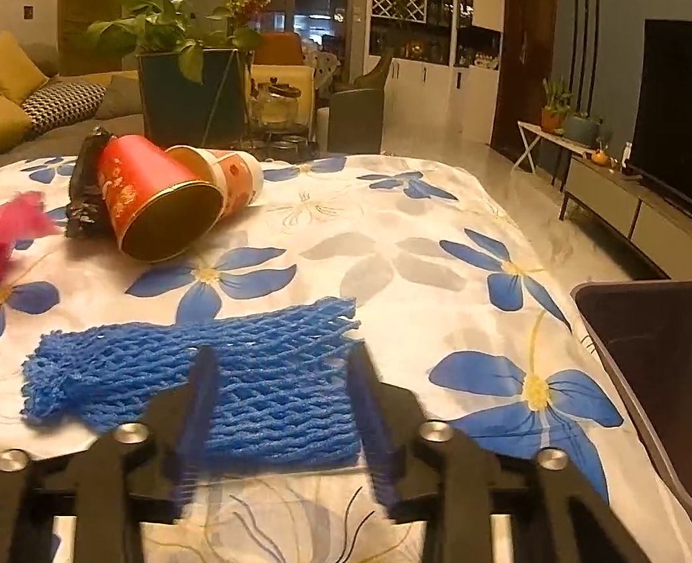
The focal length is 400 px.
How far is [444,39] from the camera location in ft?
13.363

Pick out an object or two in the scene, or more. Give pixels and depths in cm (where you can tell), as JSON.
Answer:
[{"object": "blue foam net", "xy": [272, 382]}, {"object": "flowered counter", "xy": [413, 251], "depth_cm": 25.5}]

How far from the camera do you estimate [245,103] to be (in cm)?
58.3

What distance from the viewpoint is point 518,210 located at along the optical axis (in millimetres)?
2164

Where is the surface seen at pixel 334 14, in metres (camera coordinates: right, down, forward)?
(-0.015, -3.161, 4.041)

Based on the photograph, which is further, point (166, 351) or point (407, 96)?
point (407, 96)

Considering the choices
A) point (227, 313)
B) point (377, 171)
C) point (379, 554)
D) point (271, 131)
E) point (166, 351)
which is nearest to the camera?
point (379, 554)

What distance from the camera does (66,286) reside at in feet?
0.703

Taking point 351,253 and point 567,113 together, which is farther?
point 567,113

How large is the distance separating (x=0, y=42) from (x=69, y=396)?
83.83 inches

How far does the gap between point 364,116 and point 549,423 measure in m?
2.077

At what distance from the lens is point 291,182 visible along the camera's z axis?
1.305ft

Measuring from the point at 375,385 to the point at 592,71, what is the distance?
3.032 m

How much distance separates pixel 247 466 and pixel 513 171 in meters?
3.328

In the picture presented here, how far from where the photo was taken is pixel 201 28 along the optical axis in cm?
47.2

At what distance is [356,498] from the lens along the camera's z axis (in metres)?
0.121

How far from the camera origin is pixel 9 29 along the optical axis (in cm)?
133.7

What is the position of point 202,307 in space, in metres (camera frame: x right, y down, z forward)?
(-0.078, 0.015, 0.212)
